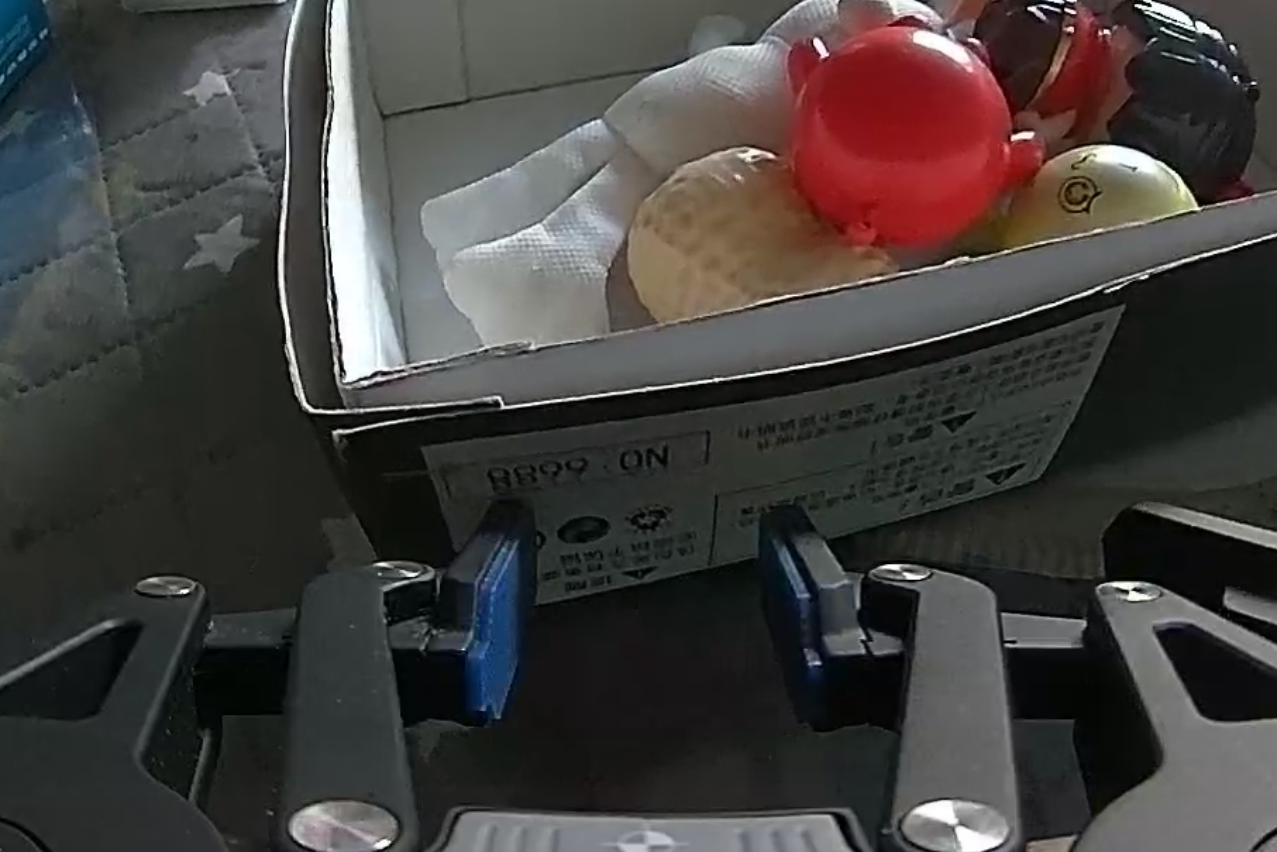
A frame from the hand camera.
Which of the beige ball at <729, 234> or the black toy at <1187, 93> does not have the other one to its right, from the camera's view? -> the black toy
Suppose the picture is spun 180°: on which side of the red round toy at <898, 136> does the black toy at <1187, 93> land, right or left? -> left
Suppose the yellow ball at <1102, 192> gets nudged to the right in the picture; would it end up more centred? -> no
